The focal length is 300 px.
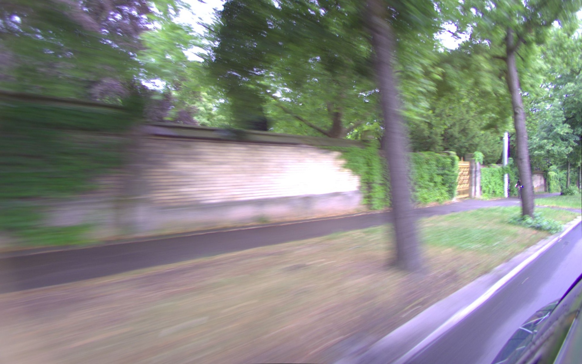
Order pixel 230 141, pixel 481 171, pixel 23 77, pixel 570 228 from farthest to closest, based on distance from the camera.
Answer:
pixel 481 171, pixel 570 228, pixel 230 141, pixel 23 77

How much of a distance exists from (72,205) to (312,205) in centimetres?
657

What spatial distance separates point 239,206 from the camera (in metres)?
8.22

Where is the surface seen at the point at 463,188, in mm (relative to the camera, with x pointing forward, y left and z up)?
(19528, -11462, -596)

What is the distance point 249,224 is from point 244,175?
133 cm

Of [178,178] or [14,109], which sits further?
[178,178]

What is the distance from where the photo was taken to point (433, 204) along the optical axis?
15296mm

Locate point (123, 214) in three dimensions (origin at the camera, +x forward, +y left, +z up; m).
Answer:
(6.32, 3.43, -0.73)

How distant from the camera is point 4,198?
509 centimetres

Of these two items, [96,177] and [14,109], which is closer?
[14,109]

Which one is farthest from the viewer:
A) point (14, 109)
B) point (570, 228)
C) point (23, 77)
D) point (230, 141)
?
point (570, 228)

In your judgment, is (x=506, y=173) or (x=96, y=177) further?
(x=506, y=173)

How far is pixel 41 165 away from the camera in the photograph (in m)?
5.44

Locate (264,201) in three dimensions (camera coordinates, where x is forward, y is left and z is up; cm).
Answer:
(876, 67, -63)

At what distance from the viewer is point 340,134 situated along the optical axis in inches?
541

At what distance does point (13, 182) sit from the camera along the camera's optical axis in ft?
17.3

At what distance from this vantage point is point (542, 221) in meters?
8.57

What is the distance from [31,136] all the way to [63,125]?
19.9 inches

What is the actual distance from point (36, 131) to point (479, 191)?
920 inches

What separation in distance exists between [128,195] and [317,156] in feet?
19.6

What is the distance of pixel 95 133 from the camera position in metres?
5.99

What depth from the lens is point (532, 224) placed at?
8493mm

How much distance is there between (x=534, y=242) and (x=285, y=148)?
6622 mm
